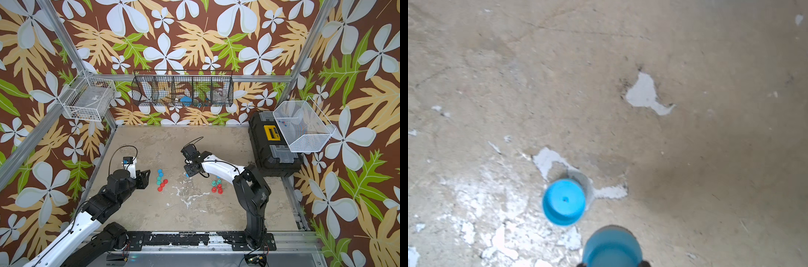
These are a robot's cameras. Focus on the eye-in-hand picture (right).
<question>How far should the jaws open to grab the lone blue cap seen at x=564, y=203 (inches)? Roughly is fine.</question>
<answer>1 inch</answer>
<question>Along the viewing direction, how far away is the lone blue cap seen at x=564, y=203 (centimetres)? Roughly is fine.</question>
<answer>16 centimetres</answer>
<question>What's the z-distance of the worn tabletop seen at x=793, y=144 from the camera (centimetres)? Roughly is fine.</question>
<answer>16 centimetres</answer>
